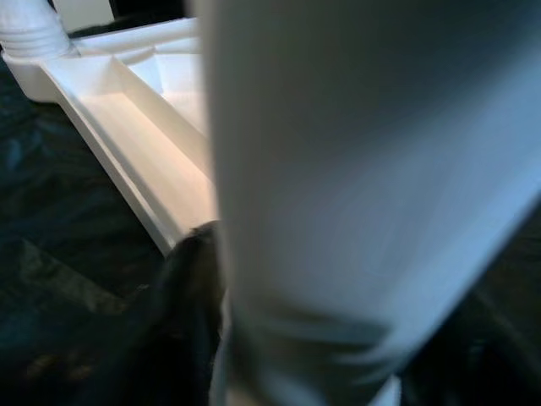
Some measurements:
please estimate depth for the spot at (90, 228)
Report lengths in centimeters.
Its depth is about 17.7 centimeters.
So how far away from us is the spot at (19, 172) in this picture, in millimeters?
Roughly 210 millimeters from the viewpoint.
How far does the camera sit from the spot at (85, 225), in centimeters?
It's roughly 17.9 centimeters from the lens.
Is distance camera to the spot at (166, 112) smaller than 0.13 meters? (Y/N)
N
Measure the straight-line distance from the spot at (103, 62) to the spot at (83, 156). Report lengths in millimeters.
Looks like 88 millimeters.
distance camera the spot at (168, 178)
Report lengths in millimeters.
The depth is 186 millimeters.
